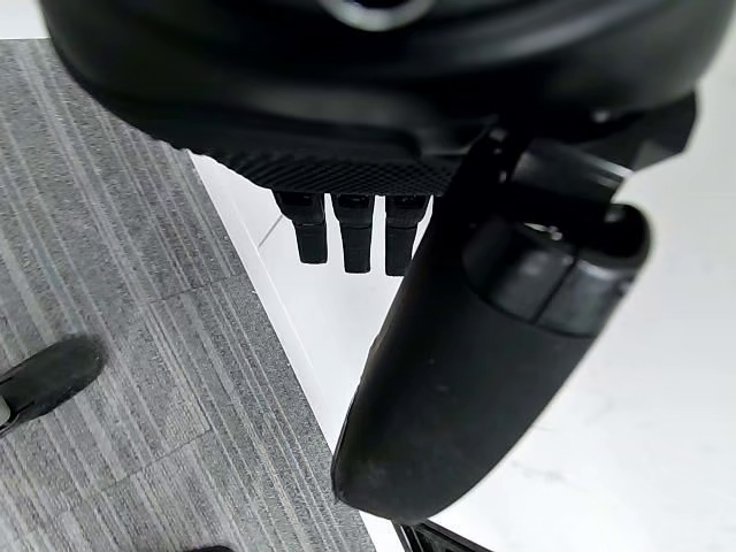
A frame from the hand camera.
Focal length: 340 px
**Given 200 mm, is the spot at pixel (12, 70) nearer the camera than that?
Options: No | Yes**
No

**Out of the spot at pixel (25, 93) and the spot at pixel (679, 337), which one is the farther away?
Options: the spot at pixel (679, 337) | the spot at pixel (25, 93)**
the spot at pixel (25, 93)

**the depth at the spot at pixel (161, 526)?
Options: 484 mm | 232 mm**
484 mm

**depth from camera for the spot at pixel (683, 470)
Options: 77 mm | 36 mm | 17 mm | 164 mm**
164 mm

**Distance of the spot at pixel (593, 142) from the lens?
Options: 438 mm | 94 mm | 203 mm | 44 mm**
44 mm

**From the camera, how far is the spot at pixel (283, 514)?
Options: 293 mm | 561 mm**
561 mm

**How far is the spot at pixel (683, 470) located from the spot at pixel (283, 514)?
Options: 1065 mm | 572 mm | 1981 mm**
572 mm

